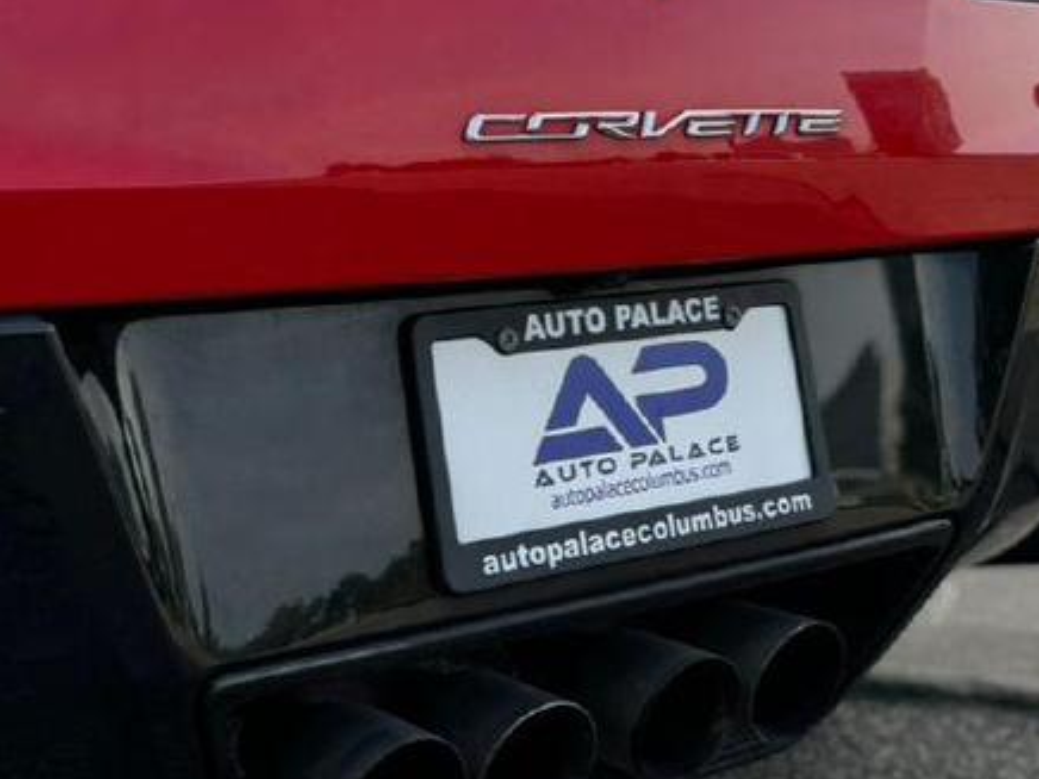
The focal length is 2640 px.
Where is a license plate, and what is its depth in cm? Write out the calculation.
Pixel: (613, 427)
Edge pixels: (427, 460), (804, 394)
Span in pixels = √((804 − 427)² + (460 − 394)²) = 383 px
True span ≈ 26.1 cm
Distance from the camera = focal length × true span ÷ span in pixels = 2640 × 26.1 ÷ 383 = 179.9 cm
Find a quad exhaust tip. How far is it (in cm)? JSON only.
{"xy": [537, 730], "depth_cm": 173.2}
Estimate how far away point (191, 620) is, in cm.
160.7
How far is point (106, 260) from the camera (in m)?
1.560
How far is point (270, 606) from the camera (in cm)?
163.8
